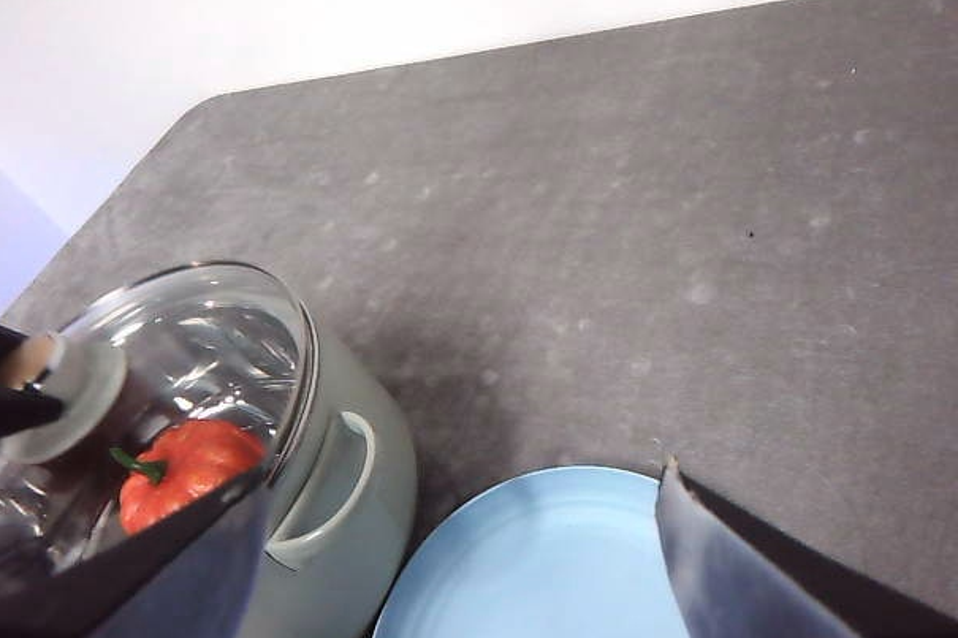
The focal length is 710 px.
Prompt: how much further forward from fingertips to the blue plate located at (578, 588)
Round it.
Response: 18cm

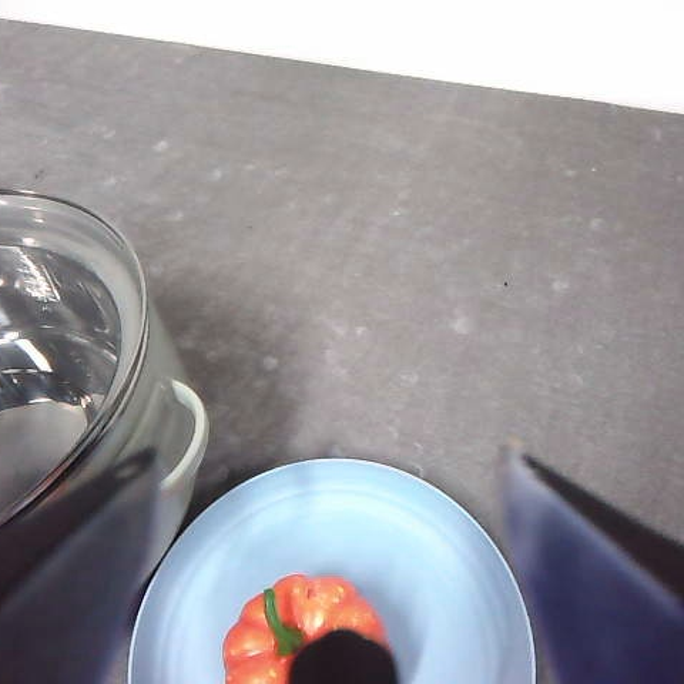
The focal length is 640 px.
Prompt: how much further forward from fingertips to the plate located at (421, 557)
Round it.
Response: 18cm

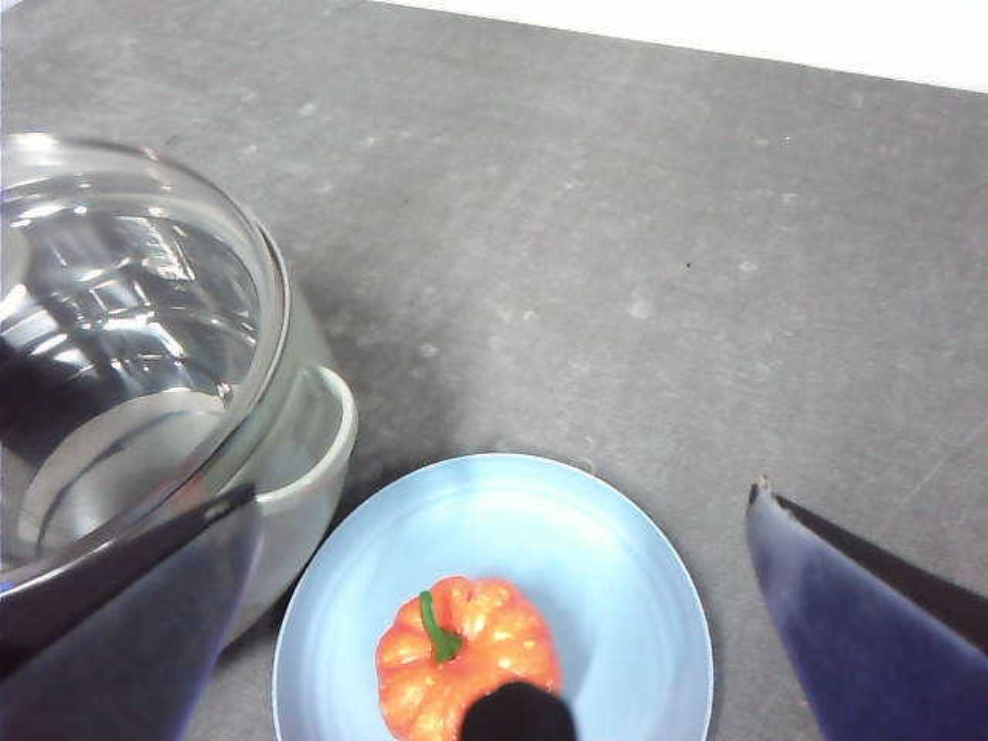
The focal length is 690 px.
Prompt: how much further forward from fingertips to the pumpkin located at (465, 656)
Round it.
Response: 11cm

